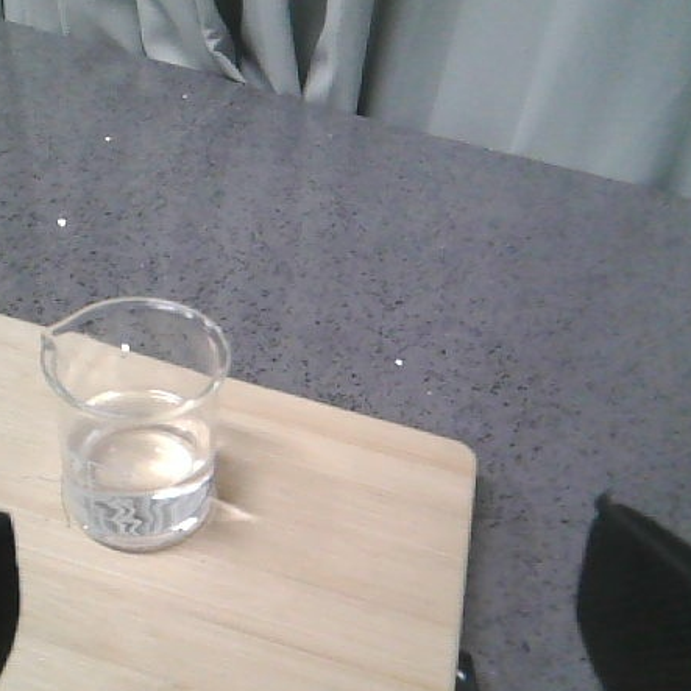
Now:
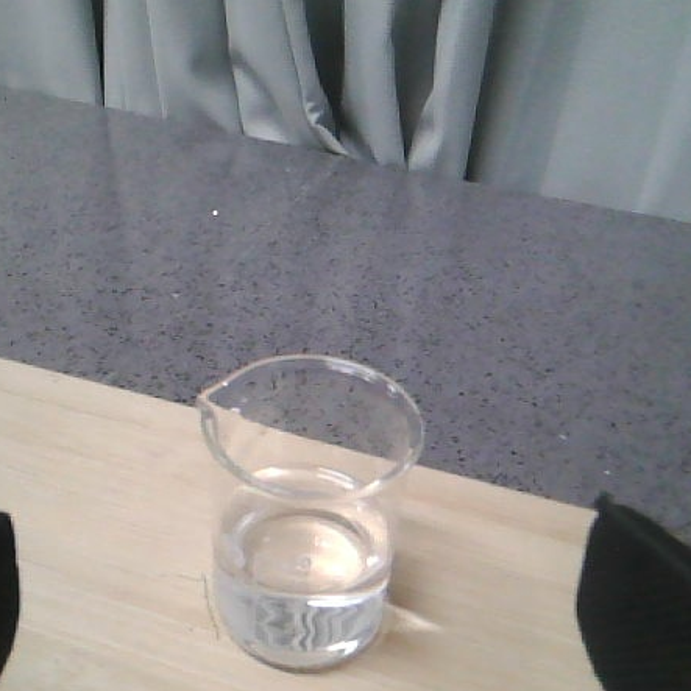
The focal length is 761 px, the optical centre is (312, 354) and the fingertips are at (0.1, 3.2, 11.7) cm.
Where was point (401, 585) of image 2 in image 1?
[229, 485]
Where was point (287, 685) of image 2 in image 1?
[123, 562]
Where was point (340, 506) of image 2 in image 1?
[173, 420]
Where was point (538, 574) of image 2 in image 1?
[345, 476]
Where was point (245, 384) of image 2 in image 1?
[84, 322]
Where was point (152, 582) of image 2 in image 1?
[15, 483]
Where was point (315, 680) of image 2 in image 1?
[147, 558]
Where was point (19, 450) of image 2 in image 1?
out of view
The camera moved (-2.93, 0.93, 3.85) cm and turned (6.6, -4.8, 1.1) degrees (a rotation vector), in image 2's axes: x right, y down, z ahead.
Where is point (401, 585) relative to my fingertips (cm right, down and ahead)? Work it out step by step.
Match in image 1: (229, 485)
Lens distortion: small
With the camera's turn undone = (229, 485) rotated by (-6.6, 4.8, -1.1) degrees = (295, 578)
Shift in x = 295 - 401 = -106 px
Pixels from centre = 295 - 312 = -17 px
Depth = (focal length * move right - pixels from centre * move ahead) / shift = (761 * (-2.93) - (-17) * 3.85) / (-106) = (-2229.73 - (-65.45)) / (-106) = -2164.28 / (-106) = 20.4 cm
Right of the camera = (x - centre x) * depth / focal length = (401 - 312) * 20.4 / 761 = 2.4 cm
Down from the camera = (y - centre y) * depth / focal length = (585 - 354) * 20.4 / 761 = 6.2 cm
Offset = (right, down, depth) - fingertips = (2.4, 6.2, 20.4) - (0.1, 3.2, 11.7) = (2.3, 3.0, 8.7) cm
Between the fingers? no
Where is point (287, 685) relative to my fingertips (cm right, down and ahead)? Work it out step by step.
Match in image 1: (123, 562)
Lens distortion: small
With the camera's turn undone = (123, 562) rotated by (-6.6, 4.8, -1.1) degrees = (188, 658)
Shift in x = 188 - 287 = -99 px
Pixels from centre = 188 - 312 = -124 px
Depth = (focal length * move right - pixels from centre * move ahead) / shift = (761 * (-2.93) - (-124) * 3.85) / (-99) = (-2229.73 - (-477.4)) / (-99) = -1752.33 / (-99) = 17.7 cm
Right of the camera = (x - centre x) * depth / focal length = (287 - 312) * 17.7 / 761 = -0.6 cm
Down from the camera = (y - centre y) * depth / focal length = (685 - 354) * 17.7 / 761 = 7.7 cm
Offset = (right, down, depth) - fingertips = (-0.6, 7.7, 17.7) - (0.1, 3.2, 11.7) = (-0.7, 4.5, 6.0) cm
Between the fingers? no
